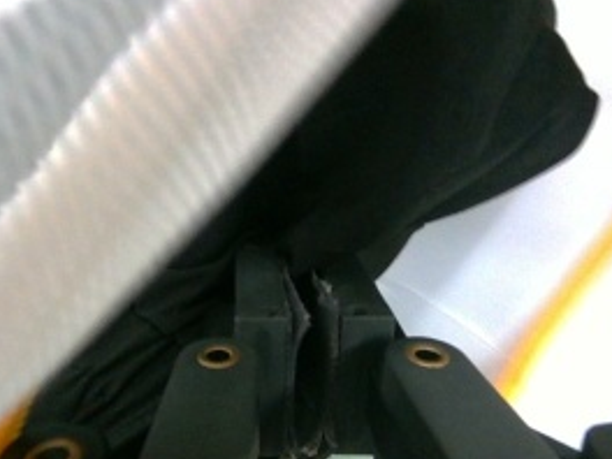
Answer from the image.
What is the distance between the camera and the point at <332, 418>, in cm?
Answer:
around 7.9 cm
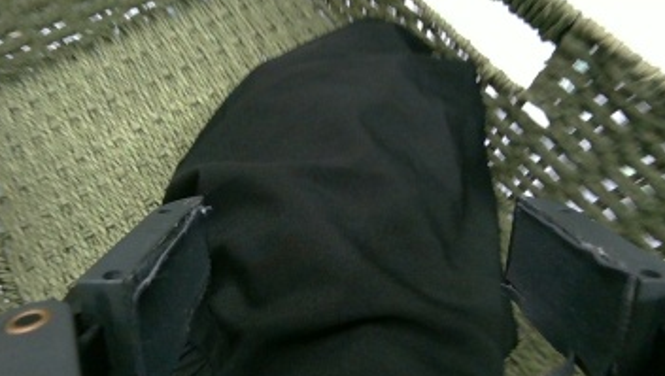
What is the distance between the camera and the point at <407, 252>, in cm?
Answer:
around 15.3 cm
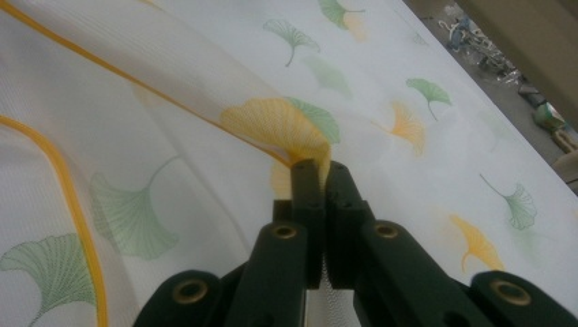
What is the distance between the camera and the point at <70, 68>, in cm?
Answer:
around 17.7 cm
